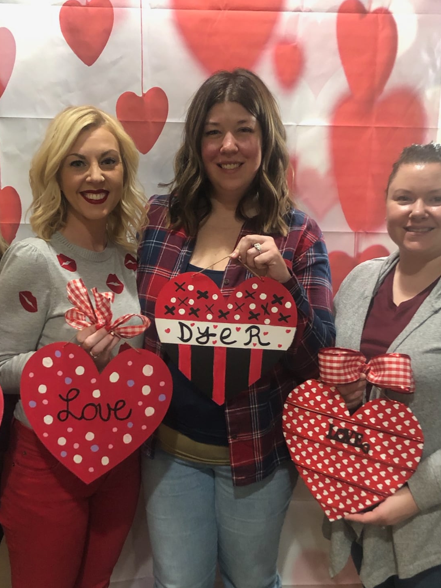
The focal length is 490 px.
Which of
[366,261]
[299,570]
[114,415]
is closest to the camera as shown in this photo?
[114,415]

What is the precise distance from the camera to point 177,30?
4.56 feet

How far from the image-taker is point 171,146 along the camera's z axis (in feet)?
4.71

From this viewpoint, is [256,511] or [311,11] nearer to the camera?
[256,511]

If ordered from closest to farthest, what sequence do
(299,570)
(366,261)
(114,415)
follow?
(114,415) < (366,261) < (299,570)

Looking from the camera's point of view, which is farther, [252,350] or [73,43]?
[73,43]

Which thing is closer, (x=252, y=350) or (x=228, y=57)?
(x=252, y=350)

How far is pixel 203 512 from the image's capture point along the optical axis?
44.0 inches

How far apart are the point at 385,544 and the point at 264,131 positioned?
94 centimetres

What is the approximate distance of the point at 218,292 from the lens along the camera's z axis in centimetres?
97

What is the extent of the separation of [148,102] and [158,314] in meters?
0.73

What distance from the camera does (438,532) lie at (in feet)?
3.23

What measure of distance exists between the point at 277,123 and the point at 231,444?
2.40 feet

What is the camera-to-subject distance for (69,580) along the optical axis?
1.06 m

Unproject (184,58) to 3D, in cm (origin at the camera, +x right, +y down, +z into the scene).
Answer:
(-10, -65, 140)

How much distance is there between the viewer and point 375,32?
4.70 ft

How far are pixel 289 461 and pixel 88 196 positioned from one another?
0.77 metres

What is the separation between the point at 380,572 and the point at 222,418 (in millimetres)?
468

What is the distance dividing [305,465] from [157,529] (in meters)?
0.40

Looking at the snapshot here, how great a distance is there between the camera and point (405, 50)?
144cm

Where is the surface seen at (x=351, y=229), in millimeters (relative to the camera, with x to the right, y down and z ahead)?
(387, -187, 1497)

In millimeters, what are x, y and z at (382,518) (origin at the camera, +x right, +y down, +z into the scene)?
(323, 450, 967)

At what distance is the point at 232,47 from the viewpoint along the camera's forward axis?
1.41m
